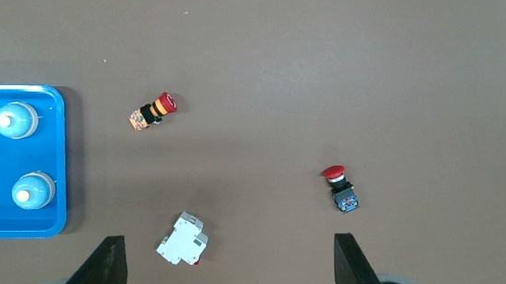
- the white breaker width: 65 millimetres
